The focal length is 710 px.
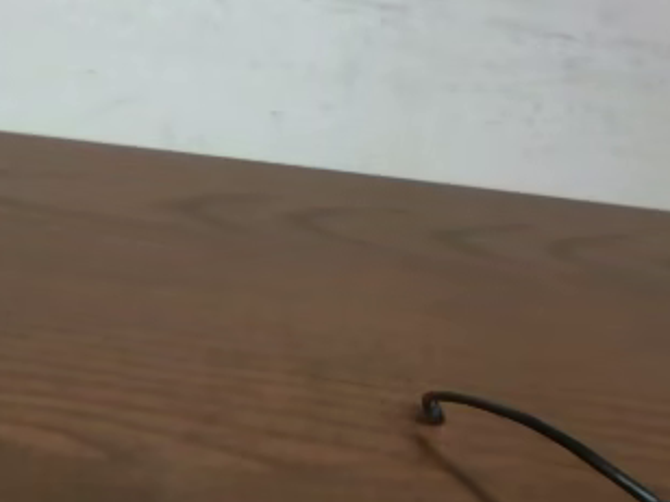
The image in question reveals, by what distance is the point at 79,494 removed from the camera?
28.7cm

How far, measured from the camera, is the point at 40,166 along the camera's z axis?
0.54m

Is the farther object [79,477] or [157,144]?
[157,144]

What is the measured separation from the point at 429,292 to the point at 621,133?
276mm

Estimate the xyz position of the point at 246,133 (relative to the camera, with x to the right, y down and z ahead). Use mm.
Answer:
(-75, -99, 603)

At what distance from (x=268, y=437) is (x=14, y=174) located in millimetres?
318

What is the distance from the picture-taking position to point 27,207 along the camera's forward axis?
0.49 meters

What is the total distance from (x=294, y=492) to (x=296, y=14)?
1.264 feet

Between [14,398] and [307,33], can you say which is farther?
[307,33]

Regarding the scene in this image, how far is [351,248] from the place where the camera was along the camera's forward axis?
50.7 cm

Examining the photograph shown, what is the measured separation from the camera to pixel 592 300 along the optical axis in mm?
501

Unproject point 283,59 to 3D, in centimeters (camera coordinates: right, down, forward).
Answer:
(-4.2, -15.4, 57.6)

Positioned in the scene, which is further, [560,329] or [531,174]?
[531,174]

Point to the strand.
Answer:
(536, 429)

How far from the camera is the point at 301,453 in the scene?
32.8cm

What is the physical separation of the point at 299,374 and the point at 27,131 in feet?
1.18

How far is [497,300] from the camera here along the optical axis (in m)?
0.48

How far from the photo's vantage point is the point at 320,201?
567 millimetres
